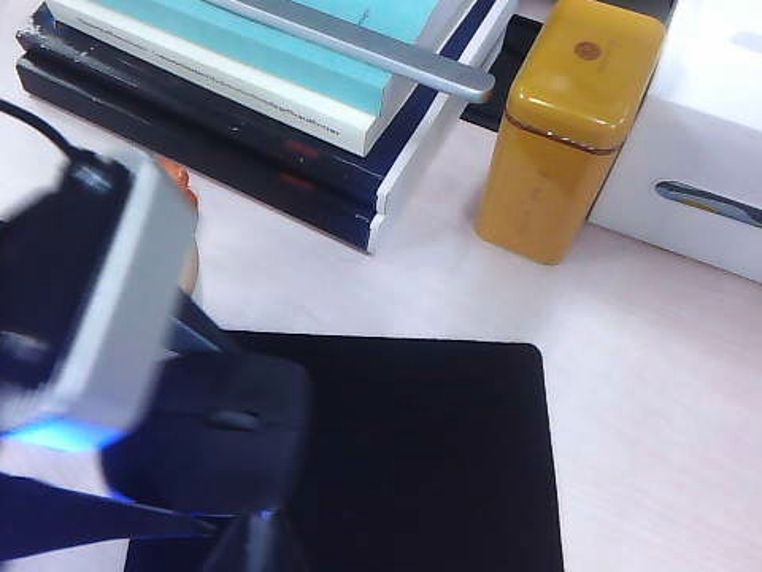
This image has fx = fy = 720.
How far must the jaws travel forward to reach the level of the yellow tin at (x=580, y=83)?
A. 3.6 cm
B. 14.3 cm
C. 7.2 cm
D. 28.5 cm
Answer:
D. 28.5 cm
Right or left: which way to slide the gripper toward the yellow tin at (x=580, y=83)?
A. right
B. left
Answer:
A. right
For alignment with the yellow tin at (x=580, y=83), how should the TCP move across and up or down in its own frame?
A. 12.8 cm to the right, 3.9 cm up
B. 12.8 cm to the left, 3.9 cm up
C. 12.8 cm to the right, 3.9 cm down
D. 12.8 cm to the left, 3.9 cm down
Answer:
C. 12.8 cm to the right, 3.9 cm down
